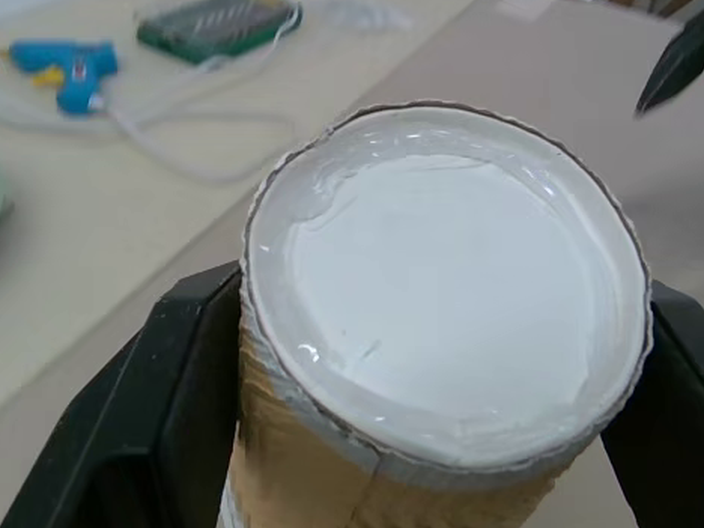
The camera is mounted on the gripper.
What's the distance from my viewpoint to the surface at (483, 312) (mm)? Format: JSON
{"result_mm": 74}
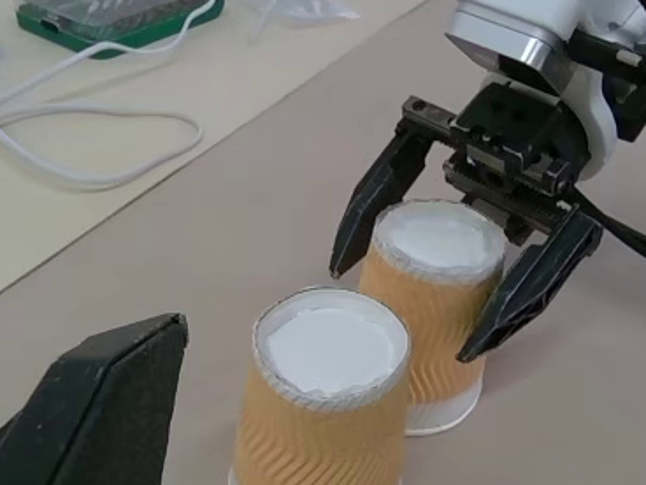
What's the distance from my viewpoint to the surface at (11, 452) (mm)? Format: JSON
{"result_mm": 66}
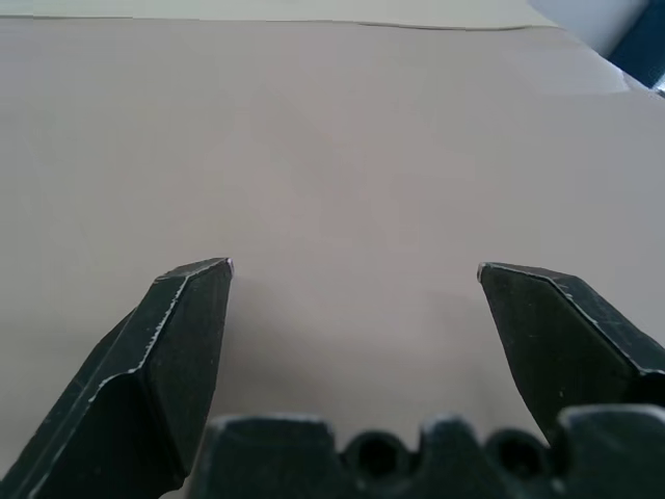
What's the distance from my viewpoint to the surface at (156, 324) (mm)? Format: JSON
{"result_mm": 63}
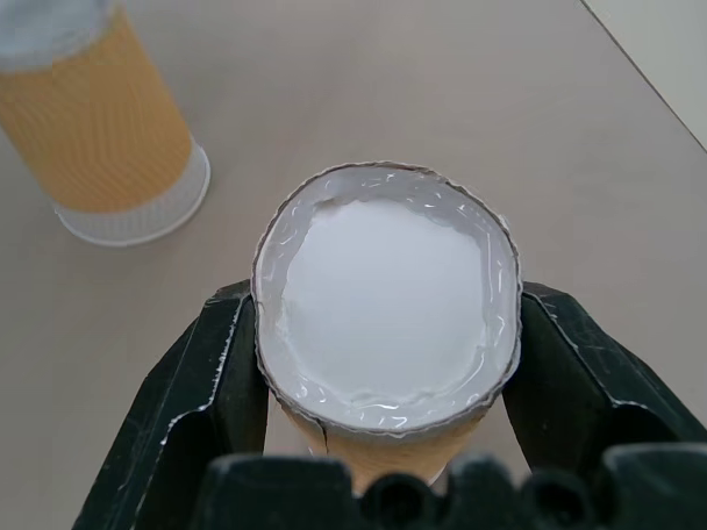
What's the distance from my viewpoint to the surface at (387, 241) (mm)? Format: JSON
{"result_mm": 94}
